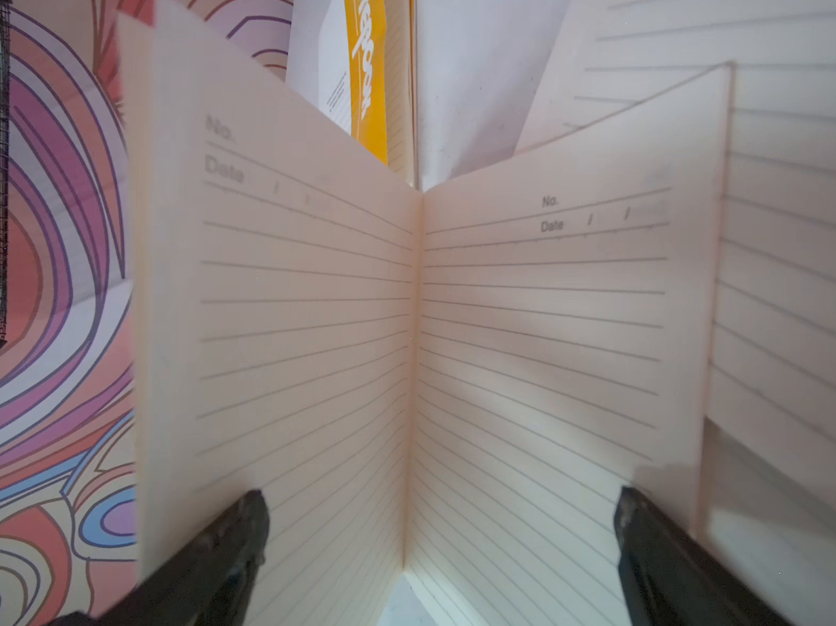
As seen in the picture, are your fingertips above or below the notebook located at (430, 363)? below
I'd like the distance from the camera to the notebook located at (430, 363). 18.4 cm
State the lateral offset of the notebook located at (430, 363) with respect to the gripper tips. left: 1.0 cm
